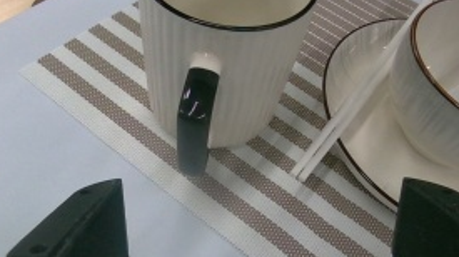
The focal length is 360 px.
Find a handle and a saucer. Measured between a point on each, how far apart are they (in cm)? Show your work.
Handle: at (204, 72), depth ≈ 15.4 cm
Saucer: at (381, 156), depth ≈ 24.1 cm
Offset in the image plane ≈ 11.7 cm
Depth offset = 24.1 - 15.4 = 8.7 cm
Total distance = sqrt(offset in the image plane^2 + depth offset^2) = sqrt(11.7^2 + 8.7^2) = 14.6 cm
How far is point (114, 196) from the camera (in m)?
0.082
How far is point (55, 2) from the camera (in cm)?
28.5
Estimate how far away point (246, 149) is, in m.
0.238
